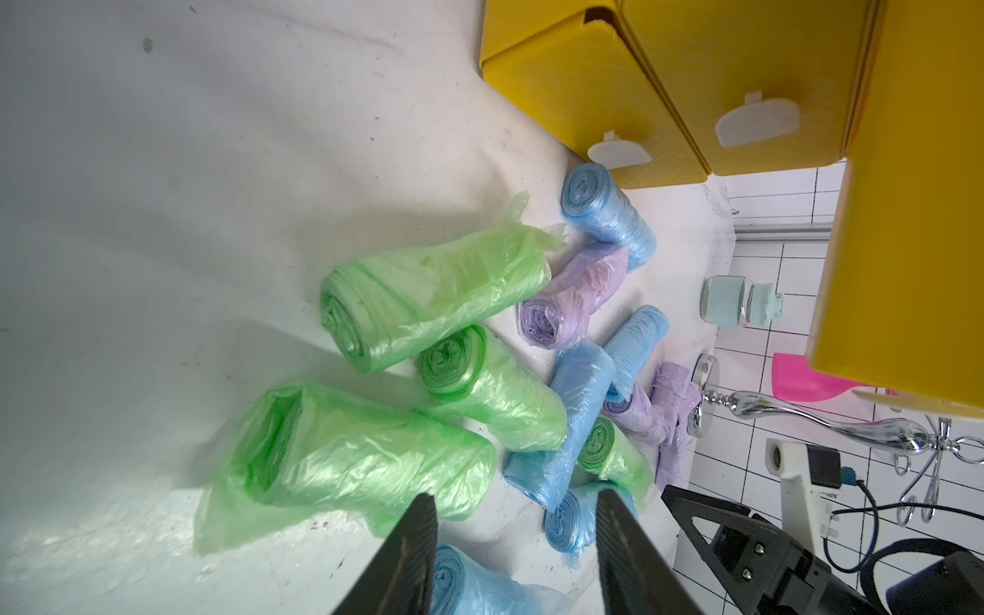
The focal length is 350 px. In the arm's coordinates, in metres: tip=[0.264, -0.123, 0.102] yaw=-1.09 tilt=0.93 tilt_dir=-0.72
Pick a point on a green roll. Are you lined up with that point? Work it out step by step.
Green roll: pixel (345, 458)
Going straight down, the gripper lands at: (389, 434)
Offset right in the image ≈ -0.017 m
Offset up in the image ≈ -0.001 m
Image right, in the arm's axes = (cos(yaw), sin(yaw)) = (cos(-1.09), sin(-1.09)) = (0.462, -0.887)
Image up, in the arm's axes = (-sin(yaw), cos(yaw)) = (0.887, 0.462)
Move = offset right × image right + offset up × image up = -0.017 × (0.462, -0.887) + (-0.001) × (0.887, 0.462) = (-0.009, 0.015) m
Goal = tip + move = (0.264, -0.123) + (-0.009, 0.015) = (0.255, -0.108) m
Length of the move = √((-0.009)² + 0.015²) = 0.017 m
Lined up (within 0.02 m)? 0.017 < 0.02, so yes
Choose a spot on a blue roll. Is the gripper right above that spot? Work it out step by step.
Blue roll: pixel (469, 585)
Going straight down, the gripper lands at: (389, 434)
Offset right in the image ≈ 0.036 m
Offset up in the image ≈ -0.092 m
Image right, in the arm's axes = (cos(yaw), sin(yaw)) = (cos(-1.09), sin(-1.09)) = (0.462, -0.887)
Image up, in the arm's axes = (-sin(yaw), cos(yaw)) = (0.887, 0.462)
Move = offset right × image right + offset up × image up = 0.036 × (0.462, -0.887) + (-0.092) × (0.887, 0.462) = (-0.065, -0.074) m
Goal = tip + move = (0.264, -0.123) + (-0.065, -0.074) = (0.199, -0.197) m
Length of the move = √((-0.065)² + (-0.074)²) = 0.098 m
Lined up (within 0.02 m)? 0.098 ≥ 0.02, so no
